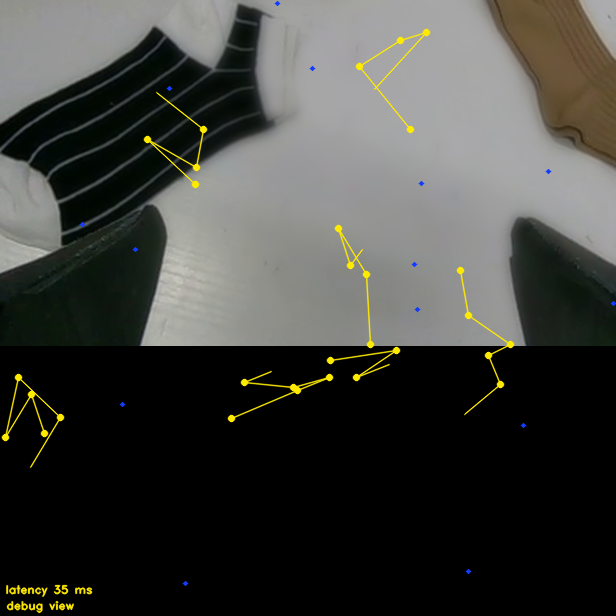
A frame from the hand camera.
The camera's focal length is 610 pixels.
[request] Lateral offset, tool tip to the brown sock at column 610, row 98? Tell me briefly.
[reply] Maybe 192 mm right.
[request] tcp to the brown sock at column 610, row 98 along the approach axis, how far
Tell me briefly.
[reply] 246 mm in the pointing direction.
